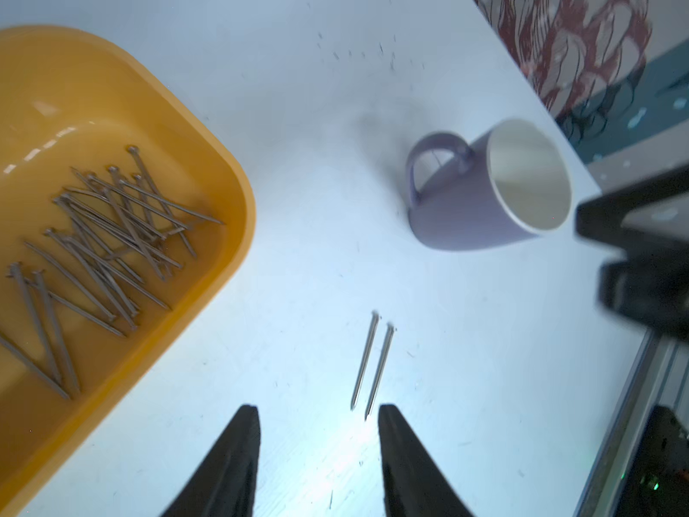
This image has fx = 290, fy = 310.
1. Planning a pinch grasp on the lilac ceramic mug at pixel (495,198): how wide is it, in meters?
0.073
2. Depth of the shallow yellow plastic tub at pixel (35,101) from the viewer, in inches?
6.8
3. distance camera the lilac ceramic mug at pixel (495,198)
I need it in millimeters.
186
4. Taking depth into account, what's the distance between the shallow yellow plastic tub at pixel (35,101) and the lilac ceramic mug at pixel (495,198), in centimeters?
28.8
